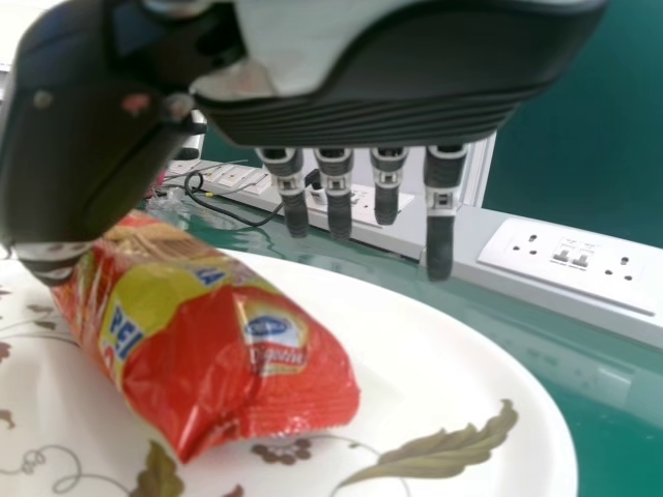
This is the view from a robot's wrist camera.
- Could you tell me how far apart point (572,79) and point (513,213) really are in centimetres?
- 17.8 cm
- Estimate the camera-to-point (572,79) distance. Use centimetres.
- 39.0 cm
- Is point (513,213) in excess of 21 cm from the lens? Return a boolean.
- true
